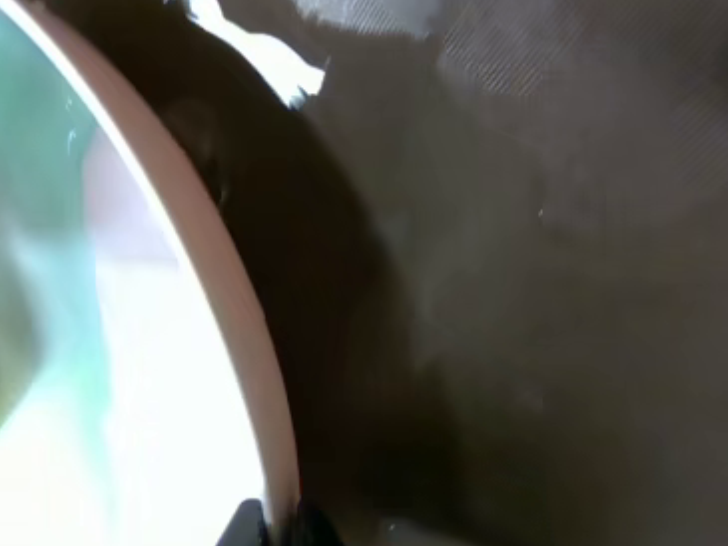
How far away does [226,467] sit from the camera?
0.108m

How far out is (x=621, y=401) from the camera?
0.275 ft

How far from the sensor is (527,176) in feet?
0.272

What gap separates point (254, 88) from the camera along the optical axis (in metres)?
0.097

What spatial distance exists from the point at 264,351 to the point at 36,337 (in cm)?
6.3

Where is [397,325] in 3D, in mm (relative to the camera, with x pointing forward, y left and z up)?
(95, -5, -8)

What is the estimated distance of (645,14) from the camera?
7.4 centimetres

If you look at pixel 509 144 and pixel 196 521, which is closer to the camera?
pixel 509 144

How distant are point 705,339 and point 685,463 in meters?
0.016

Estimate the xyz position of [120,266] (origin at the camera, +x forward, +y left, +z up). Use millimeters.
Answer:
(111, 43, 1)

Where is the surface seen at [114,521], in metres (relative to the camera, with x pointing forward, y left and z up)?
(0.130, 0.053, -0.053)

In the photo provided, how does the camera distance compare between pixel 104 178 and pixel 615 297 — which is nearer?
pixel 615 297

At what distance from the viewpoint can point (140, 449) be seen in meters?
0.121

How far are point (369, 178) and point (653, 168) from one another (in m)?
0.035

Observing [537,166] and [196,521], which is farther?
[196,521]

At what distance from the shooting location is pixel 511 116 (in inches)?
3.23

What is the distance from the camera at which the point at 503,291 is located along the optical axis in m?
0.087

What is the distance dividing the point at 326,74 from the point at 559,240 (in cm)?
3.9

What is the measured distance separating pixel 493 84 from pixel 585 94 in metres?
0.011

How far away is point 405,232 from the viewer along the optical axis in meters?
0.092

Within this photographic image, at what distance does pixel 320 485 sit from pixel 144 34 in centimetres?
8.1
